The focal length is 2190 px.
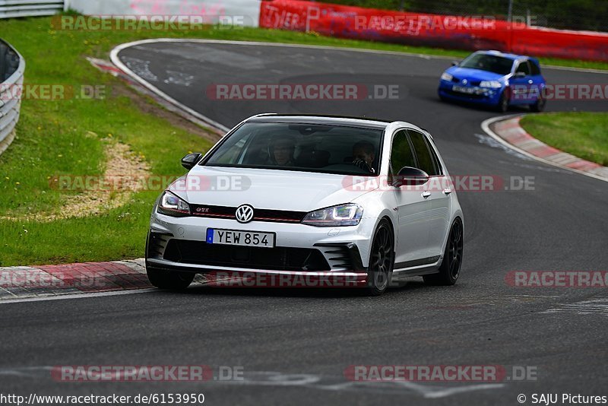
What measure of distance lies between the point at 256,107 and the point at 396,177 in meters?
28.8

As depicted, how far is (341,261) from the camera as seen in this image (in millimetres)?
17125

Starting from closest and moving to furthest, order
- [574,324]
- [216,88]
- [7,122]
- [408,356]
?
[408,356] → [574,324] → [7,122] → [216,88]

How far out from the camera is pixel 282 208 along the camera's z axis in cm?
1703

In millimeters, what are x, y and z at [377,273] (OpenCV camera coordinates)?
(603, 578, 17969)

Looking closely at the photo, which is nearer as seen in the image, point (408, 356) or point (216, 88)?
point (408, 356)

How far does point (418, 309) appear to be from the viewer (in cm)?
1683

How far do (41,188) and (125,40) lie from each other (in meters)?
32.6

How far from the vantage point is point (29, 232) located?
70.7 ft

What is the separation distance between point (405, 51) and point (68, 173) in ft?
151

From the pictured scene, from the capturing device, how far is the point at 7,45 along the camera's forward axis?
3400 cm

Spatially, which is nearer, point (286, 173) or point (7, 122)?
point (286, 173)

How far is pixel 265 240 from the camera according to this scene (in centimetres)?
1686

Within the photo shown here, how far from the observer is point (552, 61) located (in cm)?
7994

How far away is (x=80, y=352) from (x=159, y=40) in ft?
168

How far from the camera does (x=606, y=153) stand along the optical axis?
50.7 m

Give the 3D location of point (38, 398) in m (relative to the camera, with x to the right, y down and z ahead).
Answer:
(-1.25, 0.92, 10.33)

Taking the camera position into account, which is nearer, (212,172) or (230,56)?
(212,172)

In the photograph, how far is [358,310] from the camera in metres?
16.2

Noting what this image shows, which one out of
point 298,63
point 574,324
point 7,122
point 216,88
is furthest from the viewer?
point 298,63

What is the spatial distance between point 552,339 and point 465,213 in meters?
19.2

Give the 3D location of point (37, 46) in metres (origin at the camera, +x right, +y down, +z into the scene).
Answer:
(-6.27, -3.68, 51.47)

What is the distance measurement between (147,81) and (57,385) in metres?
39.3
